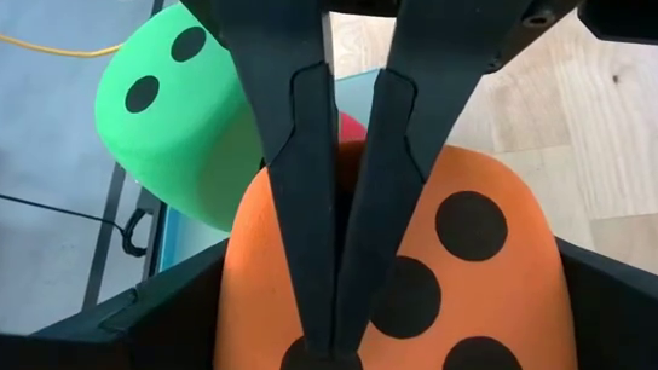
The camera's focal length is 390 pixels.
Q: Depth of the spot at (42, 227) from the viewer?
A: 1711 mm.
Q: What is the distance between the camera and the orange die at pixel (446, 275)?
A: Estimated at 86 mm.
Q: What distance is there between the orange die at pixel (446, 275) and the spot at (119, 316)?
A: Somewhere around 64 mm.
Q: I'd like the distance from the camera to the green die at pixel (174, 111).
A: Approximately 145 mm.
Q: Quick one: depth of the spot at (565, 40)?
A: Depth: 278 mm.
